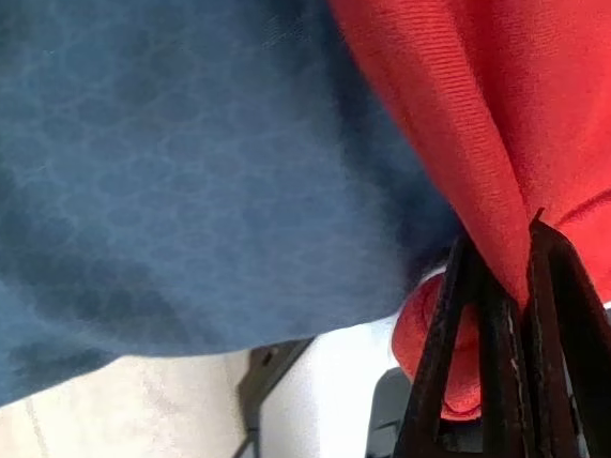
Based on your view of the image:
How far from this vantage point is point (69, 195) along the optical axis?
136mm

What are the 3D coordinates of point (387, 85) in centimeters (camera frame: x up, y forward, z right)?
(2.4, 11.9, 1.4)

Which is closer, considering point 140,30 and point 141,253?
point 140,30

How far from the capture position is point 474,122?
10.8 centimetres

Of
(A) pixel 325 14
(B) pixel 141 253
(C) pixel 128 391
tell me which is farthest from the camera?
(C) pixel 128 391

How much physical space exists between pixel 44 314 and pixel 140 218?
26mm

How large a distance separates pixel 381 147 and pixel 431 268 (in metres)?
0.04

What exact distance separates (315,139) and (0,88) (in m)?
0.05

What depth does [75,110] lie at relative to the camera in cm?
12.7

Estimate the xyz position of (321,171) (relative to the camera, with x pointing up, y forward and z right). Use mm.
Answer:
(11, 138, 4)

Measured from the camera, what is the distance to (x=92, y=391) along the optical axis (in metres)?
0.77

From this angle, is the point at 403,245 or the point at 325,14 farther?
the point at 403,245

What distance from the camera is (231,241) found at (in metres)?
0.15

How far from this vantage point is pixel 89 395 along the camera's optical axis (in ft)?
2.52

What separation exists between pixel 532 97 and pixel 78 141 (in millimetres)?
78

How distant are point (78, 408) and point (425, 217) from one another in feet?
2.30

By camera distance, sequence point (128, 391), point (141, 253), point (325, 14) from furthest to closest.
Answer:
point (128, 391) → point (141, 253) → point (325, 14)

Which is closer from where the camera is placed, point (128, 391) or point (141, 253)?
point (141, 253)

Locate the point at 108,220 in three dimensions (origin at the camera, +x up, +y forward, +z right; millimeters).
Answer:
(1, 142, -36)

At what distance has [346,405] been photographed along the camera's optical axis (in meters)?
0.54

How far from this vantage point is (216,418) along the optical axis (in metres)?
0.80

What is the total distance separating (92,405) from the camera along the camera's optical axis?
2.535 feet

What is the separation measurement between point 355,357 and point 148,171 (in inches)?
16.16
